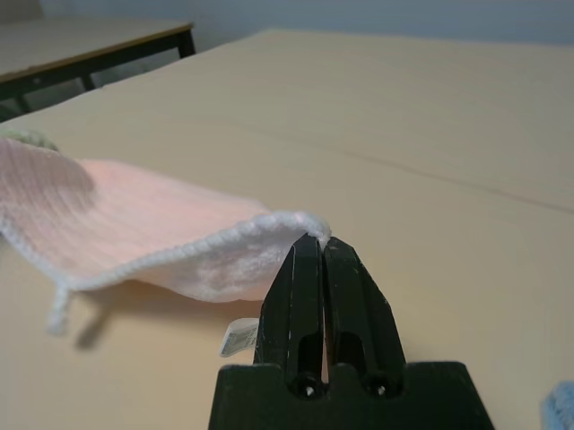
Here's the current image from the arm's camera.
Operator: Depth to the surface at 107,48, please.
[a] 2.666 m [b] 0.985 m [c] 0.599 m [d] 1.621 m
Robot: b
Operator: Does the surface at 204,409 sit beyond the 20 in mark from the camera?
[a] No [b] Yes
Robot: a
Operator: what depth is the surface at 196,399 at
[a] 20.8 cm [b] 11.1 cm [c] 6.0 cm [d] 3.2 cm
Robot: a
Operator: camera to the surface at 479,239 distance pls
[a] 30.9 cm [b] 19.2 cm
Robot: a
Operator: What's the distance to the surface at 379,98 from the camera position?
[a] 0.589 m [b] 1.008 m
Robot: a
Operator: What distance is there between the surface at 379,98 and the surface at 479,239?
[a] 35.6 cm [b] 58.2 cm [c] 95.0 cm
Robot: a
